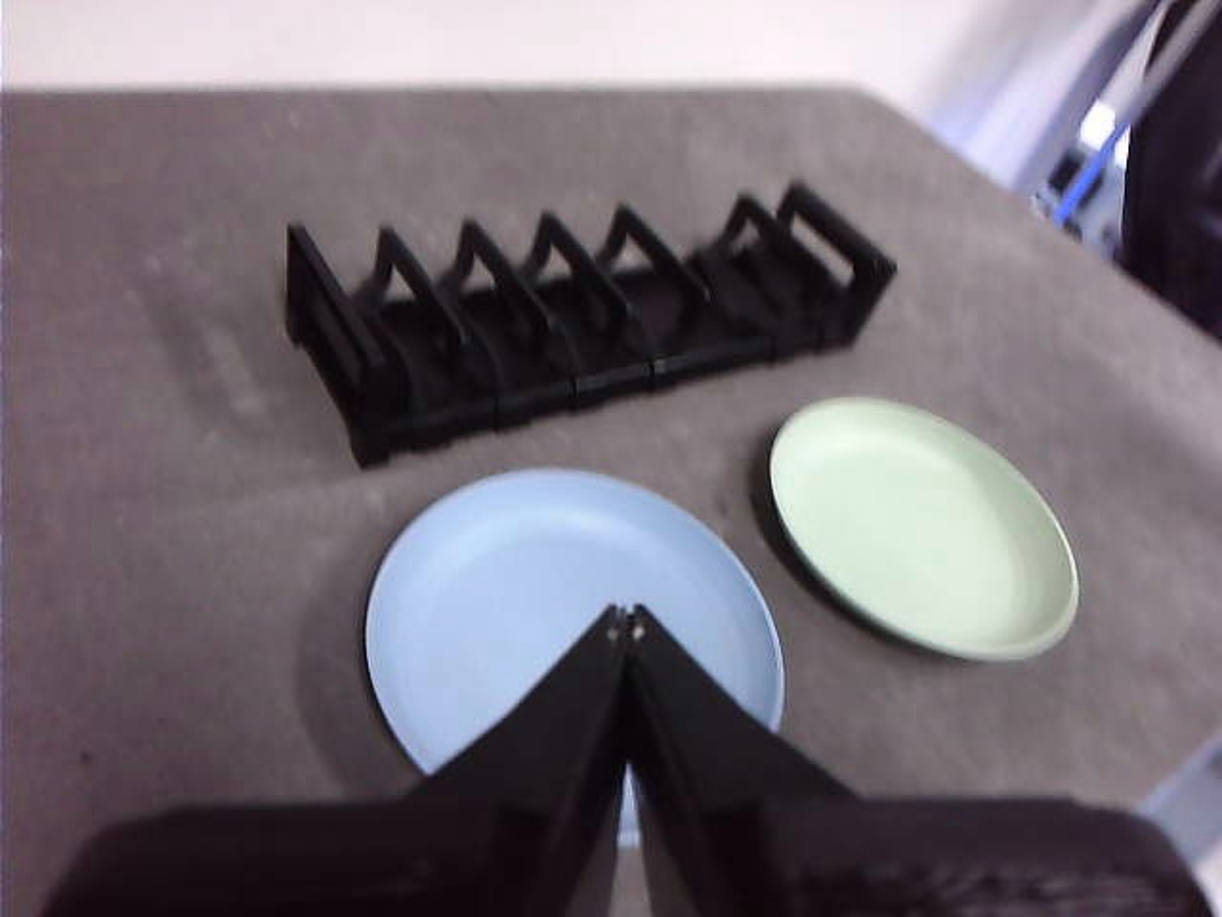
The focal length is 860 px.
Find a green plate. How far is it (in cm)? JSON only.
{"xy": [921, 522], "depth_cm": 56.1}
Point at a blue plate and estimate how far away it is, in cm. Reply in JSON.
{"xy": [556, 612], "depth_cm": 44.3}
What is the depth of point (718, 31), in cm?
93.9
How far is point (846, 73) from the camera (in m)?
1.098
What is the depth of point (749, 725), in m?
0.093
